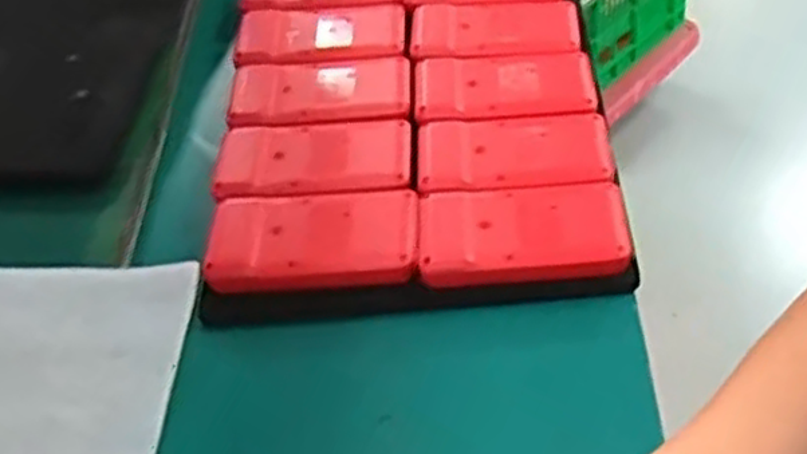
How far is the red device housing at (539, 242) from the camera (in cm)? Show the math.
Opposite edges: (417, 243), (629, 230)
Actual span: about 12.4 cm
Span in the image = sqrt((629 - 417)^2 + (243 - 230)^2) = 212 px
Focal length: about 910 px
Depth = focal length * actual span / span in the image = 910 * 12.4 / 212 = 53.2 cm
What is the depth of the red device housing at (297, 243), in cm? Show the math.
Opposite edges: (204, 250), (417, 239)
Actual span: about 12.4 cm
Span in the image = sqrt((417 - 204)^2 + (250 - 239)^2) = 213 px
Depth = focal length * actual span / span in the image = 910 * 12.4 / 213 = 53.0 cm
